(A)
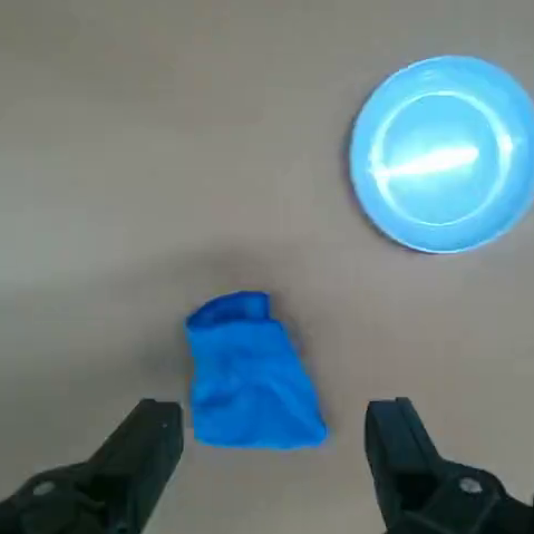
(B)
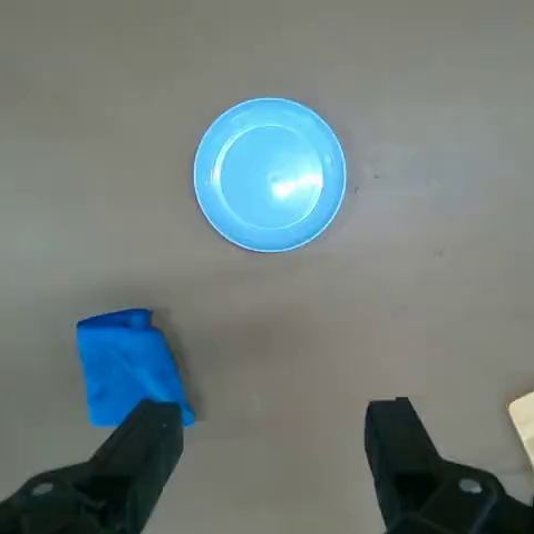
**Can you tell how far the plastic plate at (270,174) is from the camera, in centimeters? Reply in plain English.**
It's about 57.7 cm away.

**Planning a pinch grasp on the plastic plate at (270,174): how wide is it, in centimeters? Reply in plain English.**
roughly 19.8 cm

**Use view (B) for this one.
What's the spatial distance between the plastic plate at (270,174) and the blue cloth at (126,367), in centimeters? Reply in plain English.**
About 32.3 cm.

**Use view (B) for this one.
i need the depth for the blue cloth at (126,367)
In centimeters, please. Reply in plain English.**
Its depth is about 57.8 cm.

